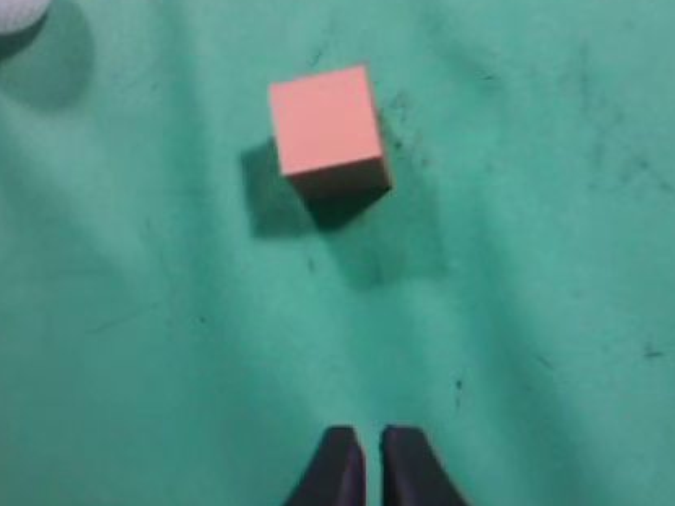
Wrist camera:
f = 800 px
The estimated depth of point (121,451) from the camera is 10.4 inches.
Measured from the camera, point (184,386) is 10.4 inches away.
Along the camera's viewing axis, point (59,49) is 11.8 inches out.
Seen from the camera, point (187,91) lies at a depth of 11.2 inches.
